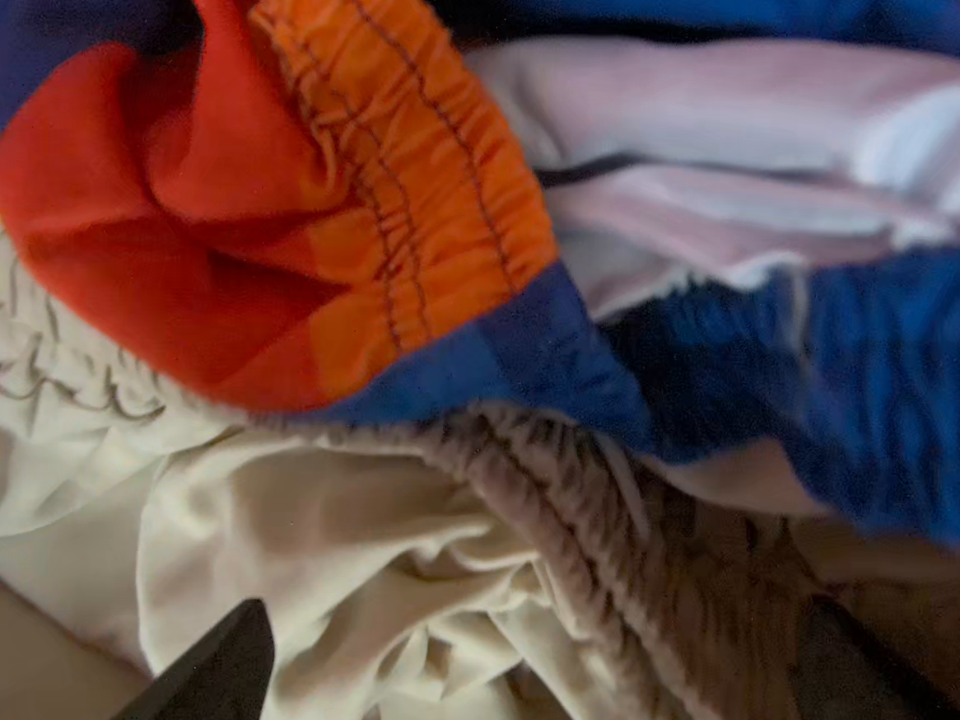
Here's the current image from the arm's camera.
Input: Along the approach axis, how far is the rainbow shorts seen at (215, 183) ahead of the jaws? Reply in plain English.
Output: The fingertips would come level with the rainbow shorts seen at (215, 183) after a forward move of 0.021 m.
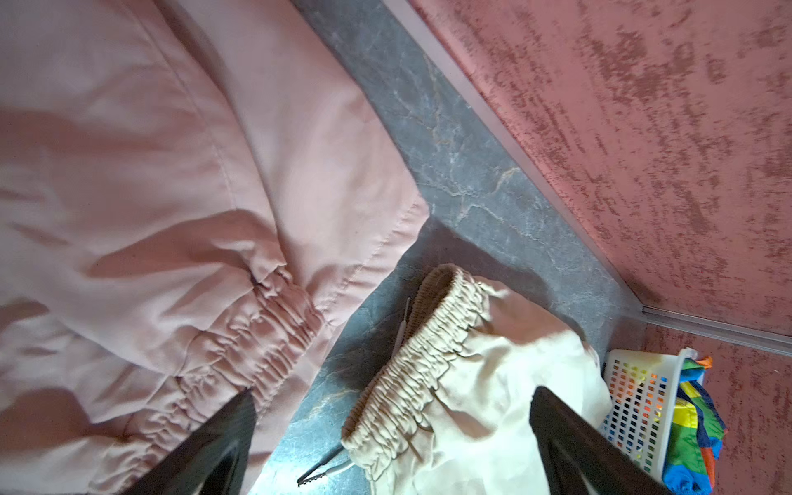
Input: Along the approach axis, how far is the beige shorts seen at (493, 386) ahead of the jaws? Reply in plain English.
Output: The fingertips would come level with the beige shorts seen at (493, 386) after a forward move of 0.097 m.
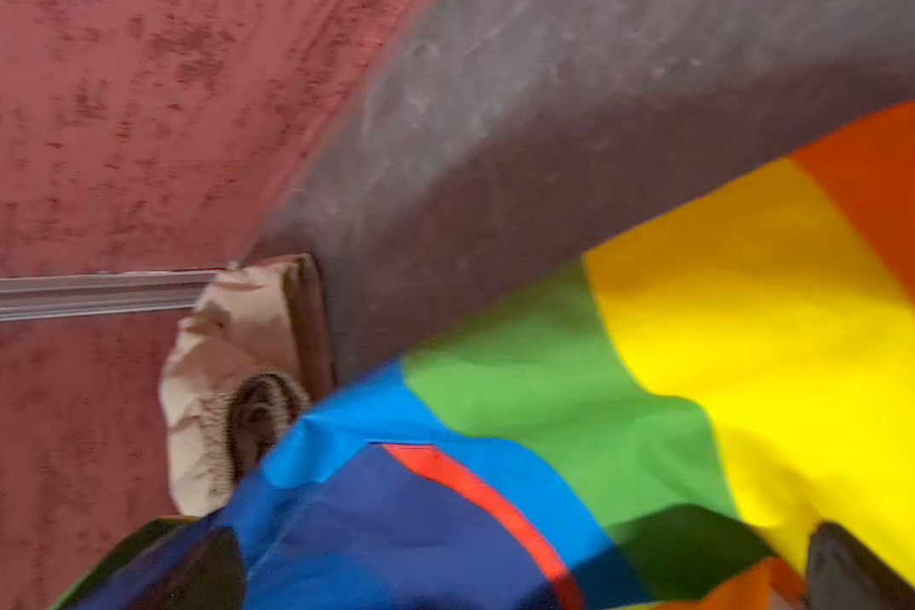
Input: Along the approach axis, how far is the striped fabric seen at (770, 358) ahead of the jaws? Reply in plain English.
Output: The fingertips would come level with the striped fabric seen at (770, 358) after a forward move of 0.061 m.
